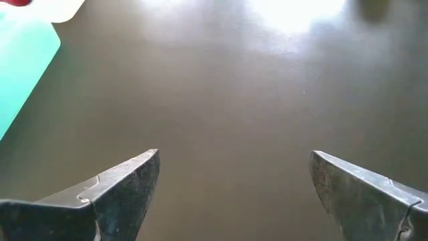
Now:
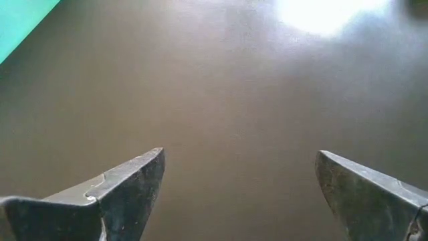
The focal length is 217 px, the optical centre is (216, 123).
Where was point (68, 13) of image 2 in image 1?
[57, 80]
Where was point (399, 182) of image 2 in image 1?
on the gripper
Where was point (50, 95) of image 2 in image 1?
[51, 161]
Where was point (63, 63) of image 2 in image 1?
[59, 129]
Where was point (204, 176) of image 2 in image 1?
[197, 212]
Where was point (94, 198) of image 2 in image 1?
on the gripper
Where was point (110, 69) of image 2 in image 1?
[100, 126]
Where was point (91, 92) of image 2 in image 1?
[87, 151]
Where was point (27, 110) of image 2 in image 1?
[32, 179]
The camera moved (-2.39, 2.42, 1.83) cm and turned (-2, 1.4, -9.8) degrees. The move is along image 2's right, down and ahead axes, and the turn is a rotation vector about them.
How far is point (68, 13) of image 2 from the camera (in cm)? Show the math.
Same point in image 1: (57, 80)
Lens distortion: small
Without the rotation = (57, 80) rotated by (2, -1.4, 9.8) degrees = (58, 44)
Parallax in y = 44 − 13 = 31 px
Pixels from centre = 44 − 123 = -79 px
Depth = (focal length × move down − pixels from centre × move ahead) / parallax = (217 × 2.42 − (-79) × 1.83) / 31 = (525.14 − (-144.57)) / 31 = 669.71 / 31 = 21.6 cm
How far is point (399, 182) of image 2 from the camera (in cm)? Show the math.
Same point in image 1: it moves with the camera, so can't triangulate
Estimated depth ≈ 6.9 cm
